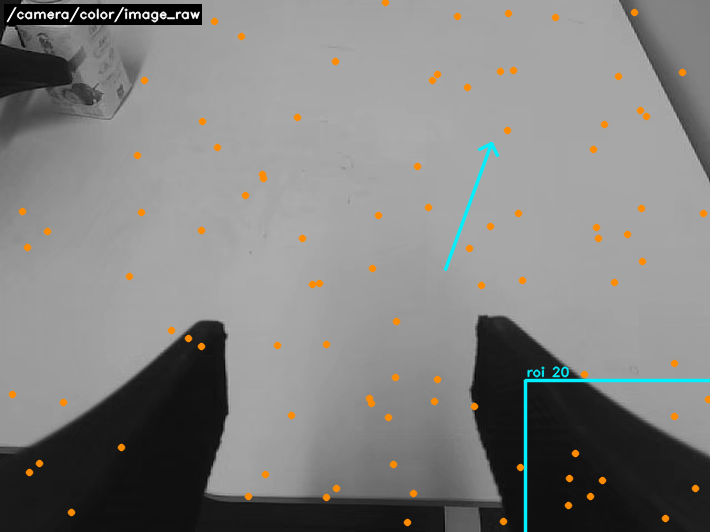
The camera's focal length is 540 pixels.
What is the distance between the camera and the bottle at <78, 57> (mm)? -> around 437 mm
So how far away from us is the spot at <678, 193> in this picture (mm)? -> around 470 mm
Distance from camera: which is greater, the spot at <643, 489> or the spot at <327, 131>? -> the spot at <327, 131>
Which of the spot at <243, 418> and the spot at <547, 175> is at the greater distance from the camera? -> the spot at <547, 175>
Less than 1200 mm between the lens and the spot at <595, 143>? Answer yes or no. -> yes
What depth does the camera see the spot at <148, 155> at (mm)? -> around 477 mm
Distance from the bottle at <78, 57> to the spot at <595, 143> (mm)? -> around 449 mm
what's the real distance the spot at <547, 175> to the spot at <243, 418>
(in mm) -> around 321 mm
